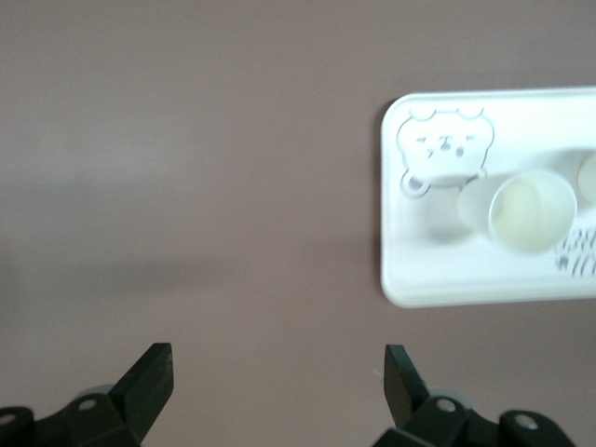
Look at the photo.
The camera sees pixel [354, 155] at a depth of 37.4 centimeters.
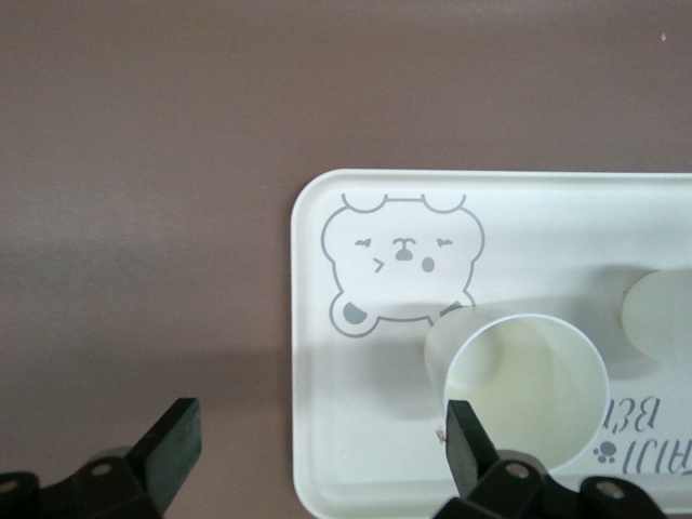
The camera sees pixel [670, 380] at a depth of 27.9 centimeters.
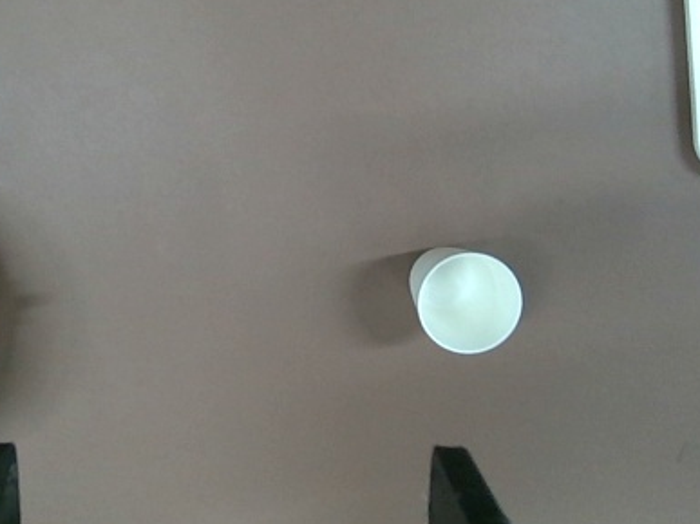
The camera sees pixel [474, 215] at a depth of 60.6 centimeters.
